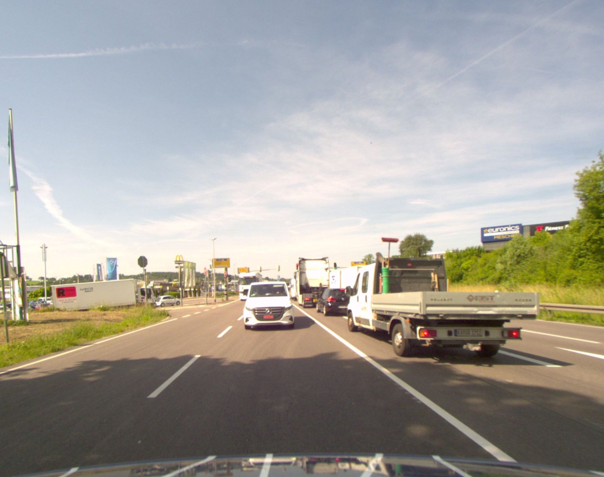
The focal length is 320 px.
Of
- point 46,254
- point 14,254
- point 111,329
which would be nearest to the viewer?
point 111,329

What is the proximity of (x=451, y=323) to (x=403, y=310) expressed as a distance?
0.93 meters

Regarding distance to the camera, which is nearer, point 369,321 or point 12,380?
point 12,380

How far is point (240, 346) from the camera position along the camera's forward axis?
29.5 ft

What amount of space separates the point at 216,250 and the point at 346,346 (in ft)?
124

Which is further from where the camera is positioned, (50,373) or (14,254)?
(14,254)

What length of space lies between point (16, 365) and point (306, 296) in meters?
18.2

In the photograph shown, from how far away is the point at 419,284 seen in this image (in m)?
8.93

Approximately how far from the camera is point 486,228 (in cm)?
7530

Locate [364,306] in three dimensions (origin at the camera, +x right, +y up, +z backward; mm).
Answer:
(1726, -1974, -9253)

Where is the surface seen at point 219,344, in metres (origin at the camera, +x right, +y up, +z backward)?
(-2.54, -3.24, -9.33)

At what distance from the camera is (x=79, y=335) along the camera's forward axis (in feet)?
35.1

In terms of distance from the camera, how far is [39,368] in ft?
22.3

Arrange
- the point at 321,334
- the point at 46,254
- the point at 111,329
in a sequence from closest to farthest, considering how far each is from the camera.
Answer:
the point at 321,334 < the point at 111,329 < the point at 46,254

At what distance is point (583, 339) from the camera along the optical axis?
1075 cm

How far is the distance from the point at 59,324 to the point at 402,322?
18.3 metres

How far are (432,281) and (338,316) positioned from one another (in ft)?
30.2

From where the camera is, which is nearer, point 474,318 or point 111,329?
point 474,318

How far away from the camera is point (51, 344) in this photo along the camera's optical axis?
930 cm

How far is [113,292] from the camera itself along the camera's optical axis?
29.7m

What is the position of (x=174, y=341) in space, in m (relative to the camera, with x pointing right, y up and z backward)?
(-4.32, -3.45, -10.17)

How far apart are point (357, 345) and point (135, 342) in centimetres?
744

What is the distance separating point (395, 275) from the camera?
8.96 m
